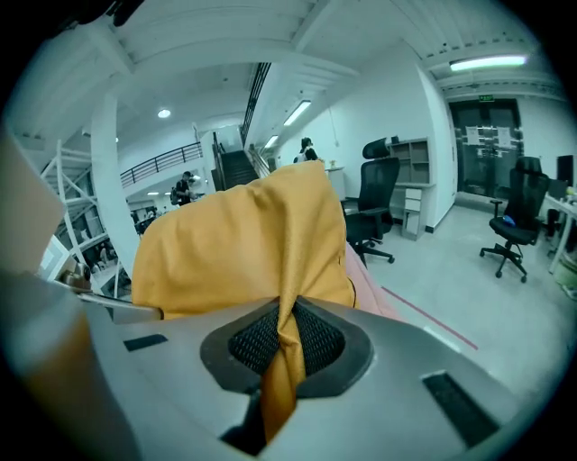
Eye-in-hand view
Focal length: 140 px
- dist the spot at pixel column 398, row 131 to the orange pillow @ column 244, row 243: 246 cm
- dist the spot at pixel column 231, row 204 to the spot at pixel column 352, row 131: 293 cm
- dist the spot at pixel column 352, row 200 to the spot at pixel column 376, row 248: 138 cm
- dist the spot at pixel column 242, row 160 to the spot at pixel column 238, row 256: 588 cm
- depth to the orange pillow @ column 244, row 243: 13 cm
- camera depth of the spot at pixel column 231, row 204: 14 cm
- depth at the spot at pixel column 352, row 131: 208 cm
